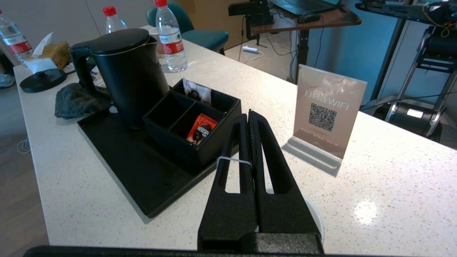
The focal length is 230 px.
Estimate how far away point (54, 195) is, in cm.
42.9
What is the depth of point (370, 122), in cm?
47.0
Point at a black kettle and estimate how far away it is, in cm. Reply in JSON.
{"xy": [122, 53], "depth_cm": 43.8}
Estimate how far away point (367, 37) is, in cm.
133.7
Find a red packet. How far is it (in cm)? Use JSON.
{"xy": [205, 123], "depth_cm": 44.6}
